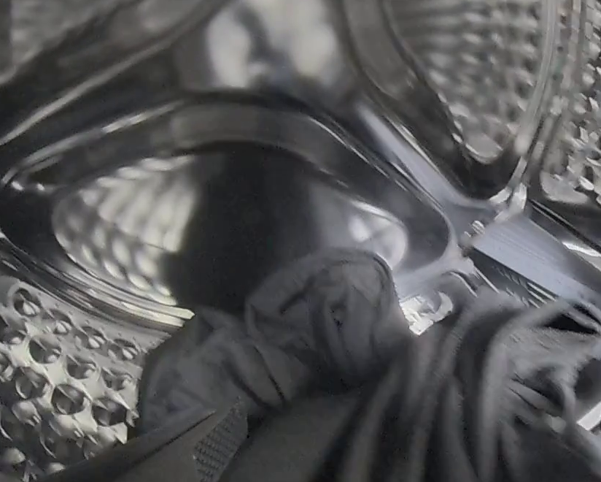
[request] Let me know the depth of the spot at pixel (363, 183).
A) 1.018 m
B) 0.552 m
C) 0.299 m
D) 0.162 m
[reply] C
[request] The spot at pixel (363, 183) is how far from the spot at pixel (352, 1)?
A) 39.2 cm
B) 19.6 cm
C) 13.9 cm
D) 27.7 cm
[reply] C
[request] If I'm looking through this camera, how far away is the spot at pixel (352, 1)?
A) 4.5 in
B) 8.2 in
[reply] B
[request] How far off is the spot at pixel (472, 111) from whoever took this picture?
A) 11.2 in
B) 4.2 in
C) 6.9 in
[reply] A
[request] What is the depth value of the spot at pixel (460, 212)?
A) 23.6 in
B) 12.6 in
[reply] B
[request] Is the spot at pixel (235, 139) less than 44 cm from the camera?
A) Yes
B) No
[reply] A
